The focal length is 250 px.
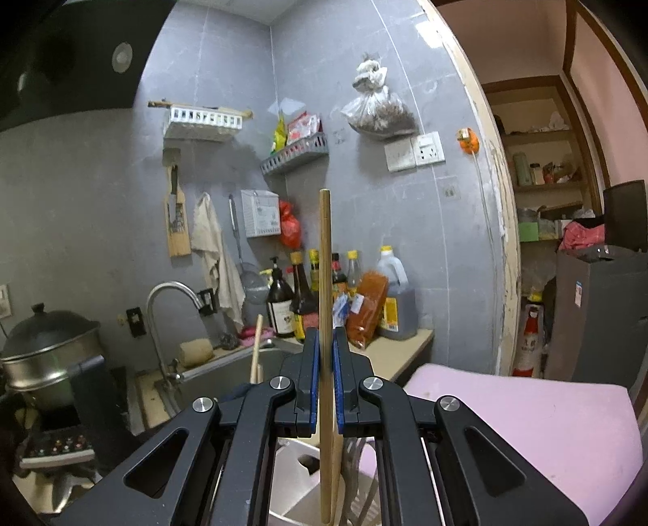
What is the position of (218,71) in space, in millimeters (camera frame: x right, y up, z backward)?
(-423, 816, -714)

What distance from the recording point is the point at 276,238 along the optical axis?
93.0cm

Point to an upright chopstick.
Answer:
(324, 283)

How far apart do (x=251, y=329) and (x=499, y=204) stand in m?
0.834

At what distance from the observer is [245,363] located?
68.6 cm

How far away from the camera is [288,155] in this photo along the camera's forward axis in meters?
0.780

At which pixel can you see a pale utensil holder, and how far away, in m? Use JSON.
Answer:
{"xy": [296, 478], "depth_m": 0.194}

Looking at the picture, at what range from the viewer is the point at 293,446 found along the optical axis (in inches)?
7.57

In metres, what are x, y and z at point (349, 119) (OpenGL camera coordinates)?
(0.079, 0.429, -0.612)

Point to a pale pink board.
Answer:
[527,409]

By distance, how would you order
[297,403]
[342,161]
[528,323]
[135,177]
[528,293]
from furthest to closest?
[528,293], [528,323], [342,161], [135,177], [297,403]

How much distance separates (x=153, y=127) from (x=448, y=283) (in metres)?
1.022

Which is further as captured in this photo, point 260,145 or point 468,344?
point 260,145

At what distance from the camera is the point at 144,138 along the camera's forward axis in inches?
21.82

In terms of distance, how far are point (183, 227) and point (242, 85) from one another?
0.672 m

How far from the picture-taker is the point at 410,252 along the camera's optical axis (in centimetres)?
67.9

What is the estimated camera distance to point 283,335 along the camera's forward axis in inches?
30.89

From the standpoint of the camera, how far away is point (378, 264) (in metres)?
0.681

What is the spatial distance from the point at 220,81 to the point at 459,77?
867mm

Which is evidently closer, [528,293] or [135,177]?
[135,177]
